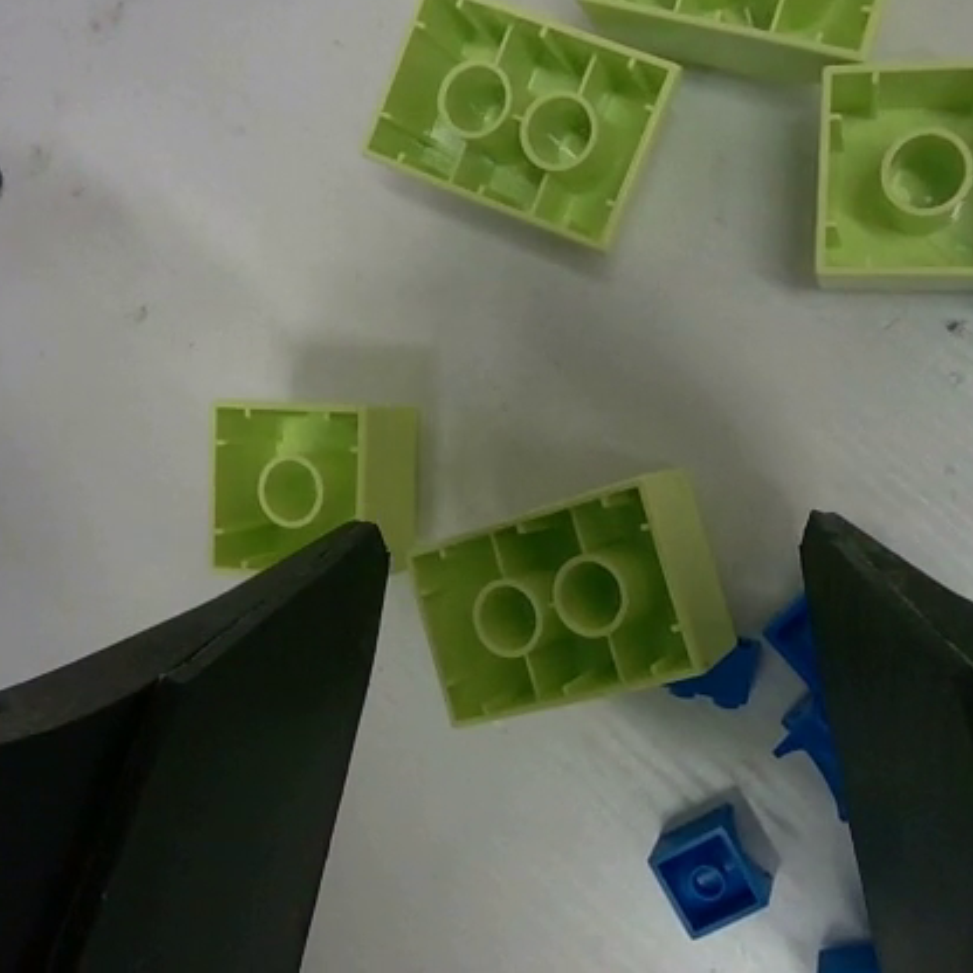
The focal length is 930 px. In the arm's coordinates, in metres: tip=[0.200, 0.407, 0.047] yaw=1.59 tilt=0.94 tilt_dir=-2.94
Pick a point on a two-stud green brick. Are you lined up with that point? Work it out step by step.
Two-stud green brick: pixel (564, 599)
Where the gripper would land if lowered straight down: (592, 537)
Offset right in the picture: about -0.005 m
Offset up in the picture: about -0.010 m
Picture right, in the arm's axes = (cos(yaw), sin(yaw)) = (cos(1.59), sin(1.59)) = (-0.019, 1.000)
Picture up, in the arm's axes = (-sin(yaw), cos(yaw)) = (-1.000, -0.019)
Move = offset right * picture right + offset up * picture up = -0.005 * (-0.019, 1.000) + (-0.010) * (-1.000, -0.019) = (0.010, -0.005) m
Target = tip + move = (0.200, 0.407) + (0.010, -0.005) = (0.210, 0.402) m
Distance to move = sqrt(0.010^2 + (-0.005)^2) = 0.011 m
Lined up (within 0.02 m)? 0.011 < 0.02, so yes
